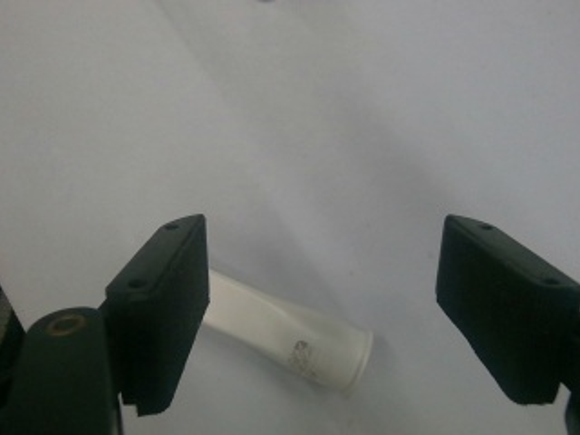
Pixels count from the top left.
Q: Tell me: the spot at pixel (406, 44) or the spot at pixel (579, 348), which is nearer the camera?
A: The spot at pixel (579, 348)
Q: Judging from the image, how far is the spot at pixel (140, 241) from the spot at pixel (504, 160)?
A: 16.7 centimetres
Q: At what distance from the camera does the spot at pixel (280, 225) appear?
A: 17.0 centimetres
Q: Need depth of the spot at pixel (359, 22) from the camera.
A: 19.3 centimetres
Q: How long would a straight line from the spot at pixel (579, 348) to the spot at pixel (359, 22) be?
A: 17.3 centimetres
